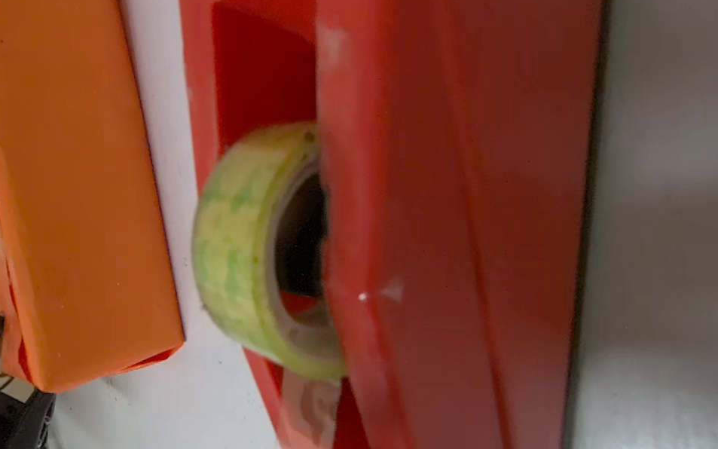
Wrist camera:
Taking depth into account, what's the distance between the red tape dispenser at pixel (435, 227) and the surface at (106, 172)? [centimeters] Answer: About 22.6 cm
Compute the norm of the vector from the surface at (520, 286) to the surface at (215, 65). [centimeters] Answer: About 7.0 cm
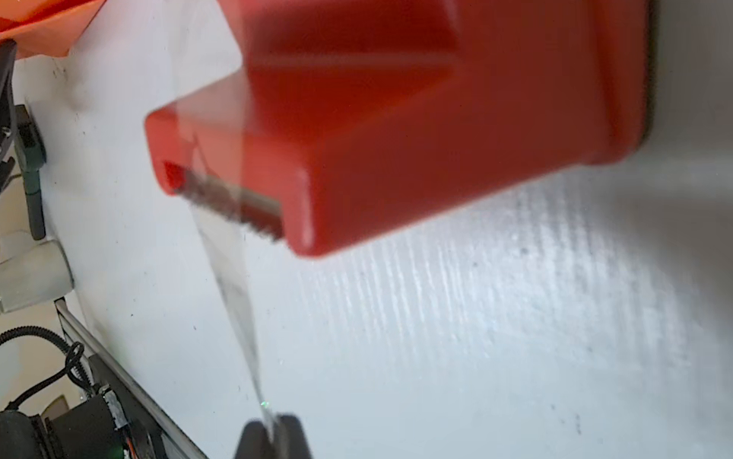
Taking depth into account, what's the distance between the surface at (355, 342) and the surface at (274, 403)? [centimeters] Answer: About 8.6 cm
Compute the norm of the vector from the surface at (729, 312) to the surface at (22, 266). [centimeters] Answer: About 63.3 cm
